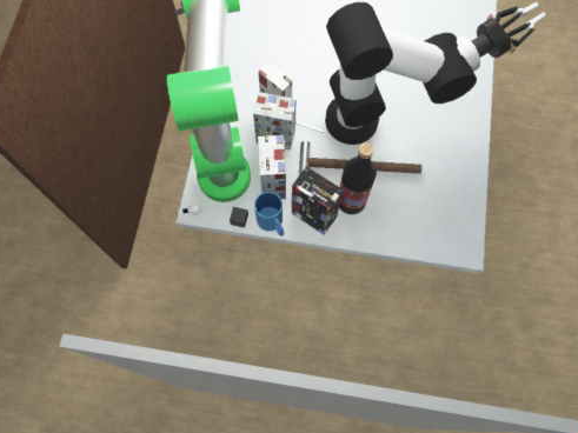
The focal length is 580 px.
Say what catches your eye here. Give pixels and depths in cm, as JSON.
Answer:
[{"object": "bottle", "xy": [358, 180], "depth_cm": 130.2}, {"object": "box", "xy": [316, 200], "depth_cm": 130.0}, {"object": "mug", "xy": [268, 207], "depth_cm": 149.2}]

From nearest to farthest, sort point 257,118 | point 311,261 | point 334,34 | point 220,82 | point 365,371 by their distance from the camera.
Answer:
point 220,82, point 334,34, point 257,118, point 365,371, point 311,261

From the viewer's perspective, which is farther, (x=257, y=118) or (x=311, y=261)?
(x=311, y=261)

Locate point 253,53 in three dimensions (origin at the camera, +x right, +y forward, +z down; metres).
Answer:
(-0.100, 1.654, -0.464)

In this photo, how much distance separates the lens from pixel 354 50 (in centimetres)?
117.9

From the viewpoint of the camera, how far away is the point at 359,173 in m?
1.286

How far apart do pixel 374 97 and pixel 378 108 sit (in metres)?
0.039

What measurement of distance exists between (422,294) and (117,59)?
4.143 ft

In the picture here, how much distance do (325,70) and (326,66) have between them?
0.012m

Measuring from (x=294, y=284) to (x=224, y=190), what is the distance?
681mm

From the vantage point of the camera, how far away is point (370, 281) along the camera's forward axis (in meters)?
2.057

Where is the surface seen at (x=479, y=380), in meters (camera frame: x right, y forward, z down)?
(0.638, 1.945, 0.549)

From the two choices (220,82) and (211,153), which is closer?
(220,82)

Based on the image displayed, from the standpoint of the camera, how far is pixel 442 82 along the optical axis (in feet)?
4.205

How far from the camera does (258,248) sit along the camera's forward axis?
2096 mm

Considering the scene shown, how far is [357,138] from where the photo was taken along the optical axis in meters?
1.526

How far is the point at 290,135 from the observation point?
1.474 meters

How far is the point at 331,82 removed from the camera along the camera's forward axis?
1453 millimetres
